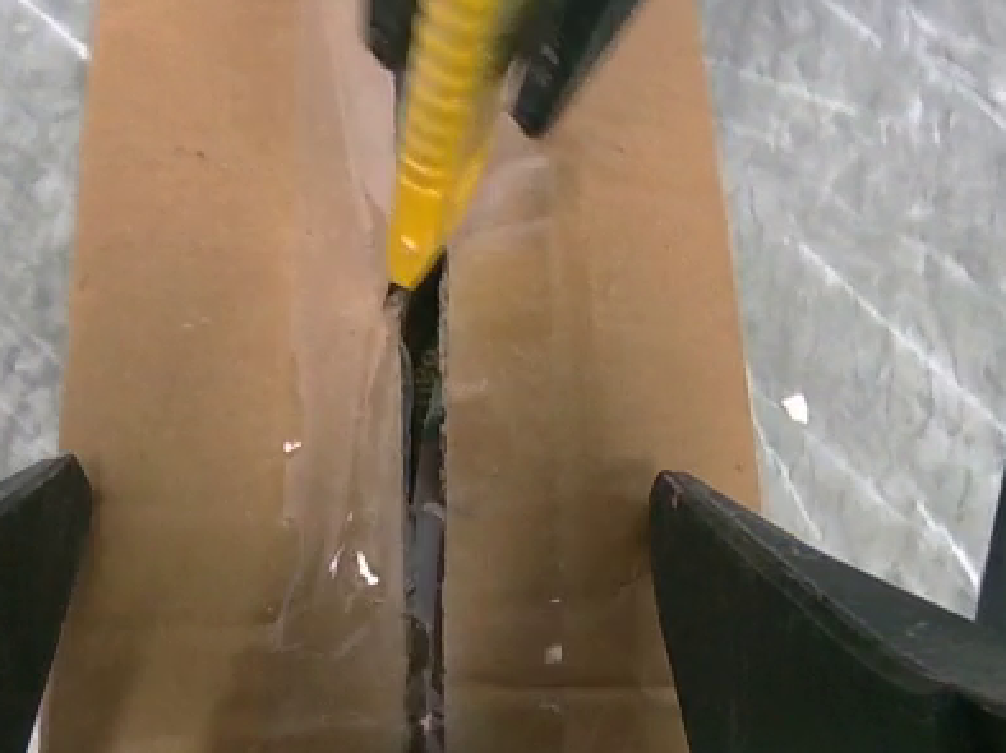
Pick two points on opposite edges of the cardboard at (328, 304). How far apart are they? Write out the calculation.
Real size ≈ 11.0 cm
Edge pixels: (72, 285), (739, 335)
Apparent size = √((739 − 72)² + (335 − 285)²) = 669 px
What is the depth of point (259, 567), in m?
0.149
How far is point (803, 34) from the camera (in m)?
0.366
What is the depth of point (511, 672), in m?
0.145
